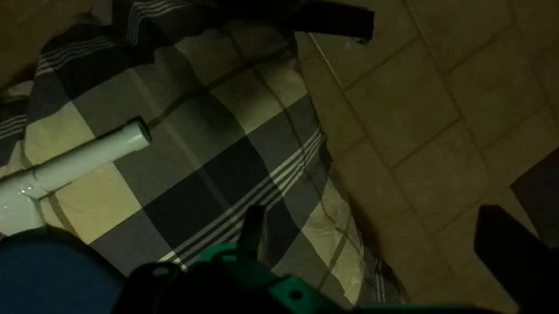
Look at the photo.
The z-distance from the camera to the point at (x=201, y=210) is 48.2 centimeters.
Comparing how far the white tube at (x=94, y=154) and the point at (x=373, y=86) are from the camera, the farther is the point at (x=373, y=86).
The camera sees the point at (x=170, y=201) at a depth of 47.5 centimeters.
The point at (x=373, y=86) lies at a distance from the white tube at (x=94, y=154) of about 101.4 centimeters.
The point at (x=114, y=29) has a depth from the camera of 58.6 centimeters.
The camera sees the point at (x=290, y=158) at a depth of 54.6 centimeters.
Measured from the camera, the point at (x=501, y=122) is 139.4 centimeters away.
